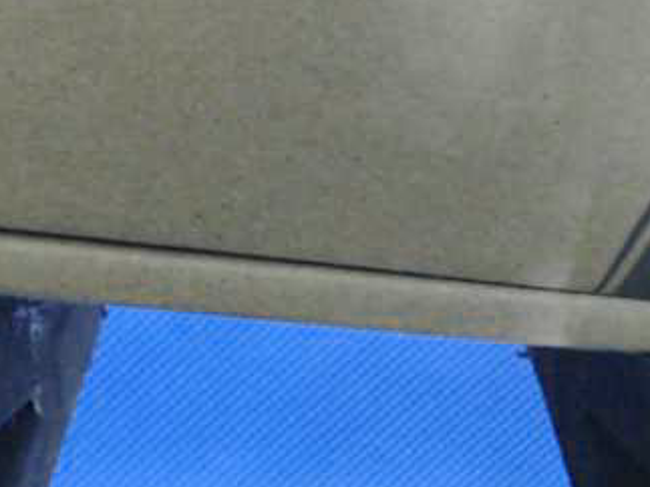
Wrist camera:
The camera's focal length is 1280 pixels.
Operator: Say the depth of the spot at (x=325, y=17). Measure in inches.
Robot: 4.1 inches.
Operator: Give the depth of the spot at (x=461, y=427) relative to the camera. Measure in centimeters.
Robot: 18.7 centimeters.
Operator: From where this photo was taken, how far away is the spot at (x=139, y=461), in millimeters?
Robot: 189 millimeters.
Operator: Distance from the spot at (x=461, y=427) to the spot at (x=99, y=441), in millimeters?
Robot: 53 millimeters.
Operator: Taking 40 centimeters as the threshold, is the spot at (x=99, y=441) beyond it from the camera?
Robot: No.
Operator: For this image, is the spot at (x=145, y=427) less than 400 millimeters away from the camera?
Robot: Yes.
